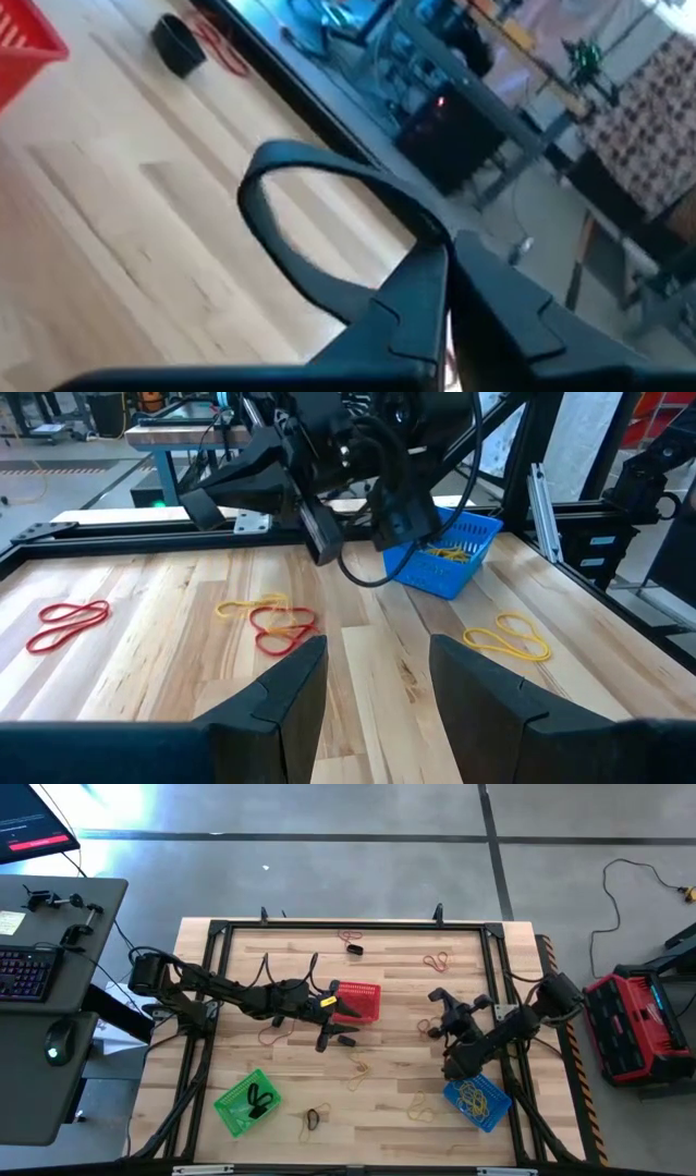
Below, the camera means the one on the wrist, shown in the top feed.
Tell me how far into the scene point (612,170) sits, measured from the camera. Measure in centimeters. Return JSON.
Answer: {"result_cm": 304.7}
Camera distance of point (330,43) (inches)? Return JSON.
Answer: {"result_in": 137.7}
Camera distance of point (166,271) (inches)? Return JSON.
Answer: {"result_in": 10.0}
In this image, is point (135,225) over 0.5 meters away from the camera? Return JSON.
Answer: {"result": false}
